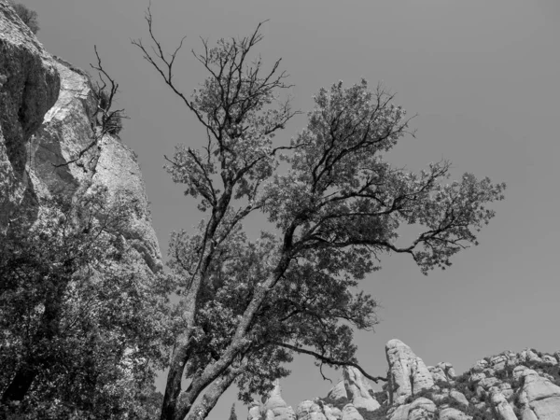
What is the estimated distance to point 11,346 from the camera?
35.9 feet

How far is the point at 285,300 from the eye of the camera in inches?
869

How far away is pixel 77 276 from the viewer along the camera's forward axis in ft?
41.5

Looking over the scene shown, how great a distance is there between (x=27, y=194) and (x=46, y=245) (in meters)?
3.59

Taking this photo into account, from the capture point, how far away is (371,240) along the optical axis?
2033 cm

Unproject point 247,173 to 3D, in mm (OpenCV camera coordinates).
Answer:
(-1775, -2032, 21469)

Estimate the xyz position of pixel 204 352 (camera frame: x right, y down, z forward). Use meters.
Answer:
(-4.29, 8.12, 22.22)

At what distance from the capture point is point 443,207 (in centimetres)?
1889

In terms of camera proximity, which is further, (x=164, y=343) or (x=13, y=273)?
(x=164, y=343)

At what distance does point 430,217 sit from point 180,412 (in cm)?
1408

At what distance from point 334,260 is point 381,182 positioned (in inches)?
203

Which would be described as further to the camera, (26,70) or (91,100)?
(91,100)

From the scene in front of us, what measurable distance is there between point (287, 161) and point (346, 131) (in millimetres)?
3646

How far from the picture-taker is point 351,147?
20078mm

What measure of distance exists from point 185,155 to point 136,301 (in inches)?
354

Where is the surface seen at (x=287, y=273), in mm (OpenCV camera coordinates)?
(400, 3652, 22250)

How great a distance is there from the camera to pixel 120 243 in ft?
49.0

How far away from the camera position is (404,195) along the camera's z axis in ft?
63.1

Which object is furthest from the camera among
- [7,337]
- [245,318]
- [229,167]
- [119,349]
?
[229,167]

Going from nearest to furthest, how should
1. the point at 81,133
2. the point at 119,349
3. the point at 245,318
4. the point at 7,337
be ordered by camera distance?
the point at 7,337 < the point at 119,349 < the point at 245,318 < the point at 81,133

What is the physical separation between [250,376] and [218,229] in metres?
9.31

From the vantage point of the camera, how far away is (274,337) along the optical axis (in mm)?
20906
